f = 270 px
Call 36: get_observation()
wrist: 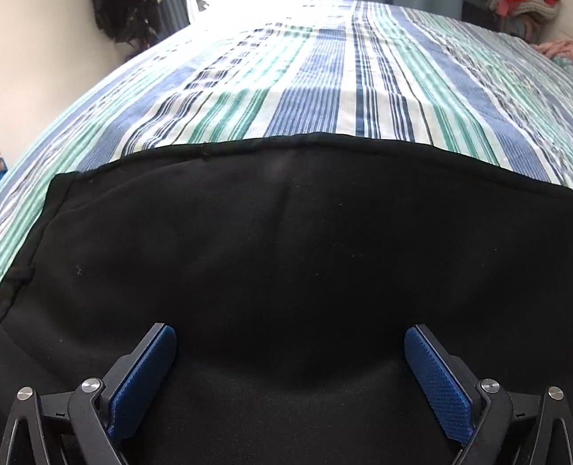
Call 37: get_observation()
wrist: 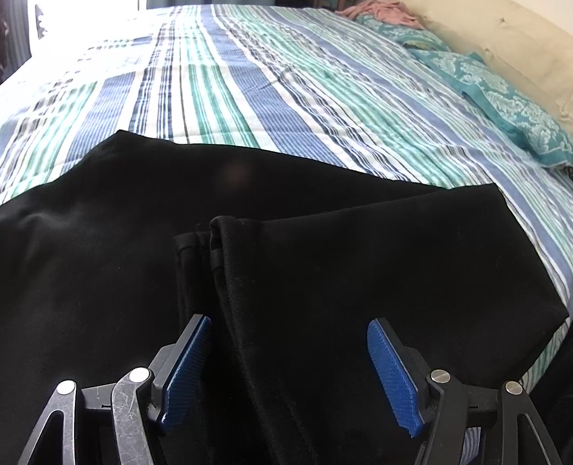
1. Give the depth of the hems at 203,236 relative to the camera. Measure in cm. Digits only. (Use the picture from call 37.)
13.6
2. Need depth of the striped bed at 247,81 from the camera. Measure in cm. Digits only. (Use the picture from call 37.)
36.0
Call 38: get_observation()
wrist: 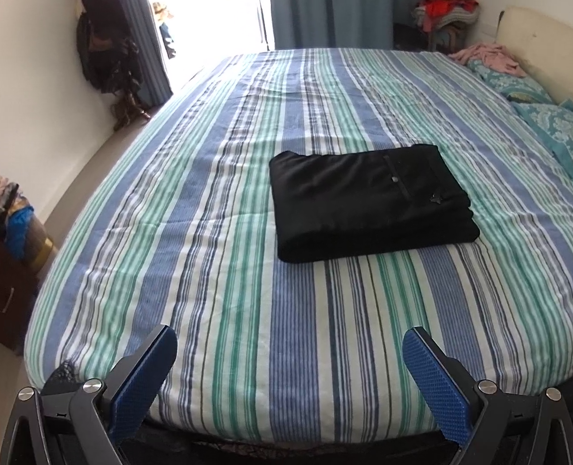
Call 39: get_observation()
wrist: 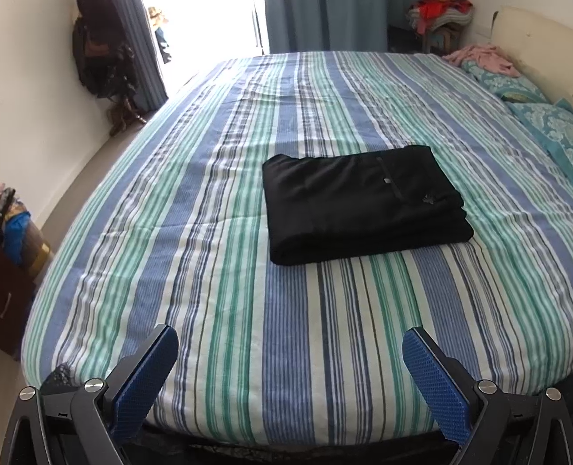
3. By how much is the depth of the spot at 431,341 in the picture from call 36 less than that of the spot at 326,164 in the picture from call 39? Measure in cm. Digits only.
38.6
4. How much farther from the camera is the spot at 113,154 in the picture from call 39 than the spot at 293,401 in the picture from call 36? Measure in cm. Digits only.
174.7
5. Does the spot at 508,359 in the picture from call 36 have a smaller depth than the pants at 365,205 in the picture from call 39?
Yes
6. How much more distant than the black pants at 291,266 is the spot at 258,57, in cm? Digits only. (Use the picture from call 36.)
21.9
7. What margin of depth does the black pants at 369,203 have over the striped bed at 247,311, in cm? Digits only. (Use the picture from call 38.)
5.3
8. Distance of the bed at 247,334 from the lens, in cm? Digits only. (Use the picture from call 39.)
30.5
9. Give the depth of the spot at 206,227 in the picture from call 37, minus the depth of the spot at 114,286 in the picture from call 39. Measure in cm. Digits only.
-22.3
